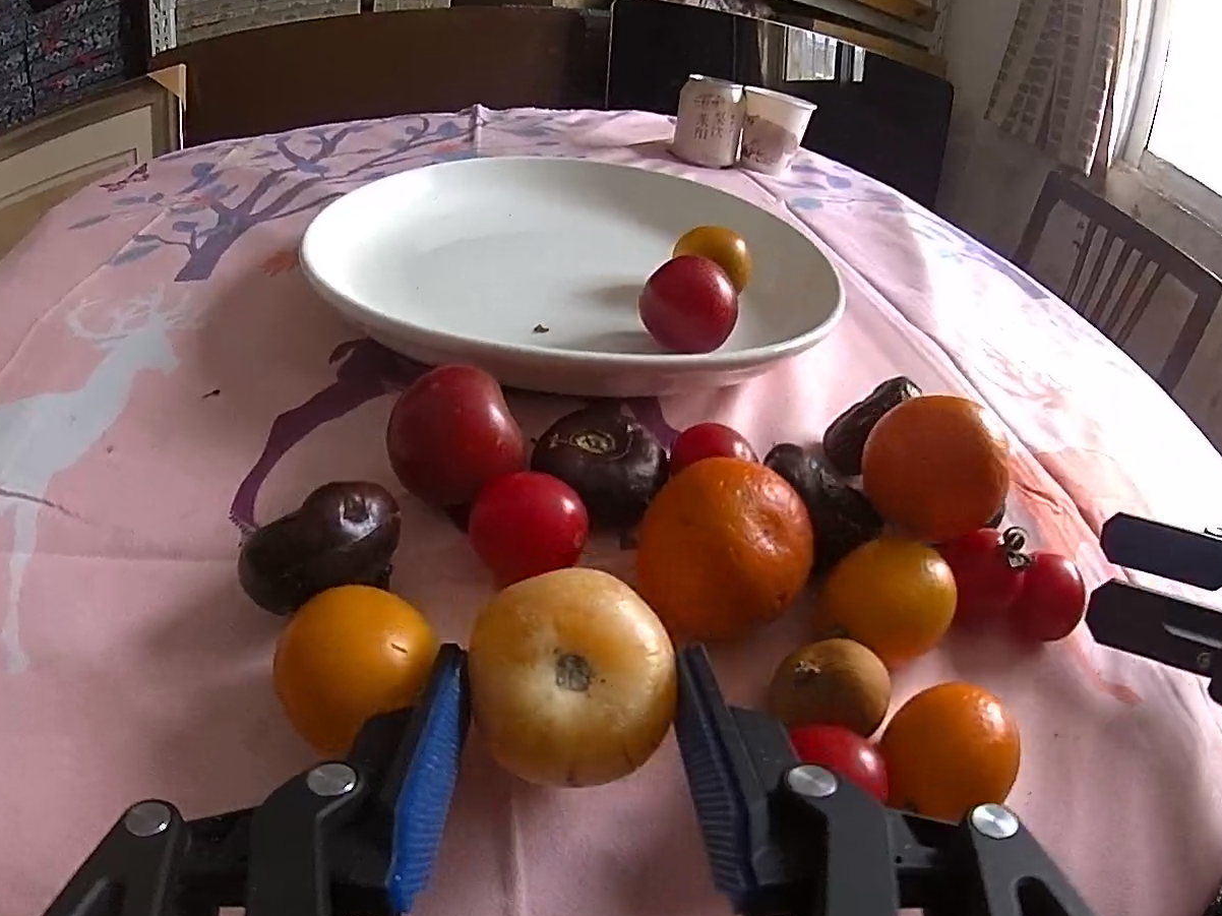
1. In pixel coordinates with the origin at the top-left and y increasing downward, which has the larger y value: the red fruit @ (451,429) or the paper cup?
the red fruit
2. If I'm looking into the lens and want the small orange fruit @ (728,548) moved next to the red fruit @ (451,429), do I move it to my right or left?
right
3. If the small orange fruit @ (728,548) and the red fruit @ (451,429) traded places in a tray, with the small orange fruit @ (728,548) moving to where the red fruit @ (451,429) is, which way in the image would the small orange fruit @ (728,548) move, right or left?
left
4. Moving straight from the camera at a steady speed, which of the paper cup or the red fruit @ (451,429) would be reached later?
the paper cup
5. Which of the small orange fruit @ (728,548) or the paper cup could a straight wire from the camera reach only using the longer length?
the paper cup
